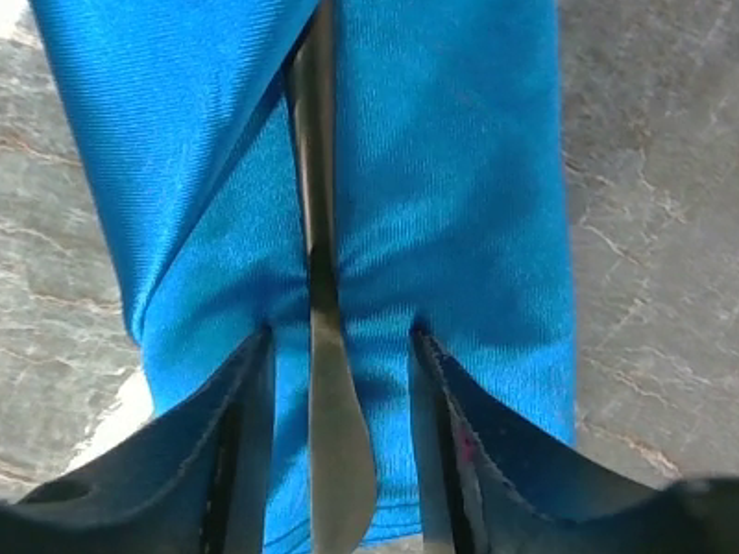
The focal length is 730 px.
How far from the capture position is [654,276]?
160mm

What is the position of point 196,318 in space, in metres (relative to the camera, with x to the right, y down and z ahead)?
(-0.036, 0.009, 0.150)

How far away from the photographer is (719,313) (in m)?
0.166

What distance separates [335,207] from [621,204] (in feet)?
0.195

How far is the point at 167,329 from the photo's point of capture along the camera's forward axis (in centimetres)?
15.0

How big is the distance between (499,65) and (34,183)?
0.094 meters

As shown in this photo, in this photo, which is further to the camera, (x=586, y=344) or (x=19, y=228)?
(x=586, y=344)

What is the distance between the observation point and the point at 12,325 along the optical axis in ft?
0.531

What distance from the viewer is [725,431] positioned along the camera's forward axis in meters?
0.187

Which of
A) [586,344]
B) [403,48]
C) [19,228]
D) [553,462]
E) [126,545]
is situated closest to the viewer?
[126,545]

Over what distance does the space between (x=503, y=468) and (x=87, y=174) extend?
96 mm

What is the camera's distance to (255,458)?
4.64 inches

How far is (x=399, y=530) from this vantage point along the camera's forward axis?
0.632 feet

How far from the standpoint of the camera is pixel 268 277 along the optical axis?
148mm

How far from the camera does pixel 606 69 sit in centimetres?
13.4

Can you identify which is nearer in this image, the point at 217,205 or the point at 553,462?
the point at 553,462

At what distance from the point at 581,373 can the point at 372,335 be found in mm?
54

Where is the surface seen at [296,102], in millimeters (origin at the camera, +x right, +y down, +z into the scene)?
(-13, -31, 129)

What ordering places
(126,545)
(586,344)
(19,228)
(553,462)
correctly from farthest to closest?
1. (586,344)
2. (19,228)
3. (553,462)
4. (126,545)

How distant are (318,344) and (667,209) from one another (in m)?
0.078

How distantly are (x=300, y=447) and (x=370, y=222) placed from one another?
58mm

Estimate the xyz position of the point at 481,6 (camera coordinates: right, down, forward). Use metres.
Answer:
(0.019, -0.047, 0.124)

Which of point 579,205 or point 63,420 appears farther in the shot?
point 63,420
